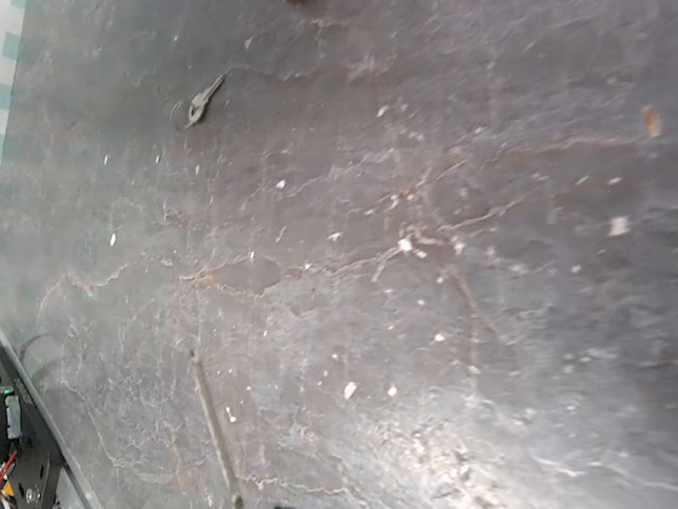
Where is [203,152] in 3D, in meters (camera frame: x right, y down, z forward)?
(-0.075, -0.052, 0.283)

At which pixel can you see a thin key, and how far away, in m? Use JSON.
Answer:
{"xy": [215, 426], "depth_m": 0.245}

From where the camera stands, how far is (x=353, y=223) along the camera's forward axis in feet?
0.69

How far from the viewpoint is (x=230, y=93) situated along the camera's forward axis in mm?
270

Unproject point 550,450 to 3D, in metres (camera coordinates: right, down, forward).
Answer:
(0.055, 0.049, 0.157)

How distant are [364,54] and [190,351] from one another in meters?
0.16

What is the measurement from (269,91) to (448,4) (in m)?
0.09

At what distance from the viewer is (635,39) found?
15.1 cm

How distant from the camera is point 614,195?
0.15m

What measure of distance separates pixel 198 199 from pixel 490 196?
0.538 ft

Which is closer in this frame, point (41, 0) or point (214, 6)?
point (214, 6)

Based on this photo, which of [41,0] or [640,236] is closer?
[640,236]

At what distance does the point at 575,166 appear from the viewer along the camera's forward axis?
158 mm

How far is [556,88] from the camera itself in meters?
0.16

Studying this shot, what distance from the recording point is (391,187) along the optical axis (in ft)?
0.65

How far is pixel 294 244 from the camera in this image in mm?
231

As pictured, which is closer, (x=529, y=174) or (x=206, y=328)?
(x=529, y=174)

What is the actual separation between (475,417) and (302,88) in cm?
14.2
